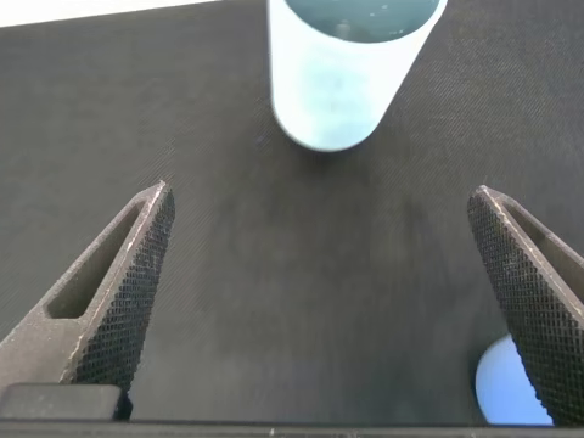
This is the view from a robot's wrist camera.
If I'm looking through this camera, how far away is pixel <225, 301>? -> The depth is 21.2cm.
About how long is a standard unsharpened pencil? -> About 19 centimetres
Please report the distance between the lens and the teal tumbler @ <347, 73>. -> I'd estimate 15.3cm.
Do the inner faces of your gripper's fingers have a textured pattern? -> Yes, they do
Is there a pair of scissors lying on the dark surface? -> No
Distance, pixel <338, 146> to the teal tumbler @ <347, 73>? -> About 7.2cm, straight-line.
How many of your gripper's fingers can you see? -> Two
